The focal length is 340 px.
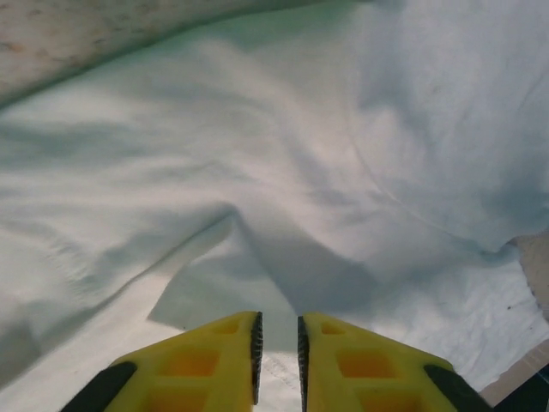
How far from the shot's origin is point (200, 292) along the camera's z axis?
0.149 metres

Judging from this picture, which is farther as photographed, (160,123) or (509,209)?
(509,209)

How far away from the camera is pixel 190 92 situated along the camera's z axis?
0.364 feet

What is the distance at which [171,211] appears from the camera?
0.132 m

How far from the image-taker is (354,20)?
0.120 meters

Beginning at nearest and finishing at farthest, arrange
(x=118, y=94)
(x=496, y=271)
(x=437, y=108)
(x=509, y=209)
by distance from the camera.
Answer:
(x=118, y=94), (x=437, y=108), (x=509, y=209), (x=496, y=271)

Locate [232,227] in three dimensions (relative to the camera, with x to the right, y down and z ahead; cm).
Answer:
(-1.9, 1.0, 14.8)

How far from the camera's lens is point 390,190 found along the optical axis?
0.583 ft

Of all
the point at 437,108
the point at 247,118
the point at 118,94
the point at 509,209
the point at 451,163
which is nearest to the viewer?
the point at 118,94

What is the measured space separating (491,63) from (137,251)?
18.3cm

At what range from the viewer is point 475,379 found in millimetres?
473

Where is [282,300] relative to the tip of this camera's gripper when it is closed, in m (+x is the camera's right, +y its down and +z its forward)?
(0.003, 0.016, 0.082)

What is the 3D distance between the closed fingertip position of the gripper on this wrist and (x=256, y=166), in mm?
67

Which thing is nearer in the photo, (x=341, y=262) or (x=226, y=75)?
(x=226, y=75)

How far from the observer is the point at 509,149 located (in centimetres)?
20.2

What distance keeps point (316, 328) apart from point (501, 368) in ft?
1.898

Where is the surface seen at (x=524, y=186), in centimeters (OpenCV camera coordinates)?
(17.7, -1.3, 23.4)

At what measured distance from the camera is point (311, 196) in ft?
0.518

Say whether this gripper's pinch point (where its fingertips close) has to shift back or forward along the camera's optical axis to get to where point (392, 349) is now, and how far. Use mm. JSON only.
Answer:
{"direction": "back", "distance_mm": 25}

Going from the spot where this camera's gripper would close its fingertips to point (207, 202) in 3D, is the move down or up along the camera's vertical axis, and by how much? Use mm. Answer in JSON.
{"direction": "up", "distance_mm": 36}

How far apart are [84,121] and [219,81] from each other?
0.146 feet

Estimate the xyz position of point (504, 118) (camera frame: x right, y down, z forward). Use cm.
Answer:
(12.8, -4.9, 18.4)

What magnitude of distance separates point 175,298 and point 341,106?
10.8 cm

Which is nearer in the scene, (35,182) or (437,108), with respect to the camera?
(35,182)

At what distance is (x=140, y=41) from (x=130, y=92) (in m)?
0.015

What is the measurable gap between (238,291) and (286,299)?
0.029m

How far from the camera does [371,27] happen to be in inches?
4.90
